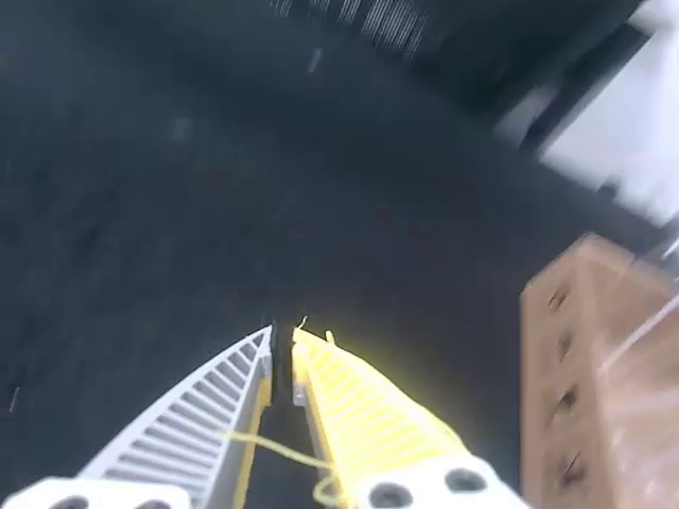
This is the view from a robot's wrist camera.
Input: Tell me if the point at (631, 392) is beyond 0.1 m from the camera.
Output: Yes.
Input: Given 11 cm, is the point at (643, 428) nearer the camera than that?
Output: No.
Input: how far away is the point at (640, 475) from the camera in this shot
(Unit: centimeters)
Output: 23.2 cm, roughly.
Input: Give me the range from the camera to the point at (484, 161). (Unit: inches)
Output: About 14.0 in from the camera.
